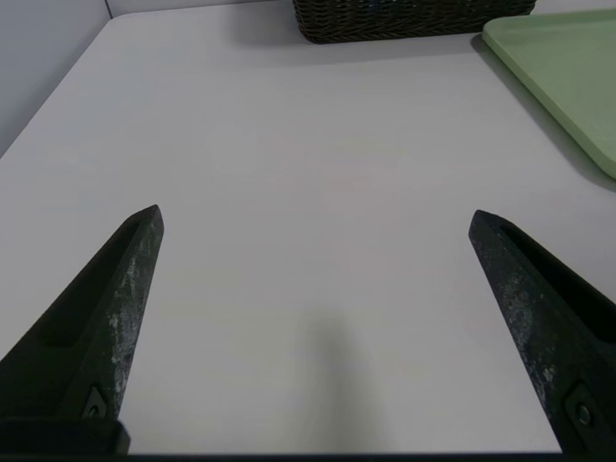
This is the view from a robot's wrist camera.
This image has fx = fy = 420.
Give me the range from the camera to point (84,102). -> 0.374 metres
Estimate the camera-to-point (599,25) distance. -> 0.425 metres
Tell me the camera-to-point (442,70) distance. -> 0.381 metres
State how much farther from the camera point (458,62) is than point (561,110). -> 0.088 metres
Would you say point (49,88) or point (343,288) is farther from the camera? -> point (49,88)
